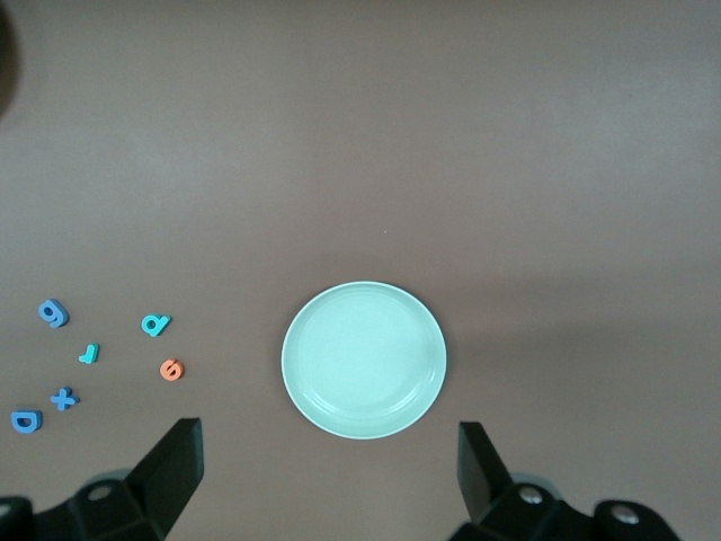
Question: Need to know the nearer one: the surface at (703, 56) or the surface at (465, 448).
Answer: surface at (465, 448)

Question: Need to know the nearer one: the surface at (692, 450) or the surface at (159, 89).
Answer: surface at (159, 89)

Question: Can you tell if the surface at (614, 163) is more than 1 metre away from the camera? Reply YES or NO.
Answer: NO

Question: Need depth of the surface at (291, 283) from the camera. (in m)
Answer: 0.531

Question: I'd like the distance from the camera to the surface at (503, 160). (in m)
Answer: 0.510

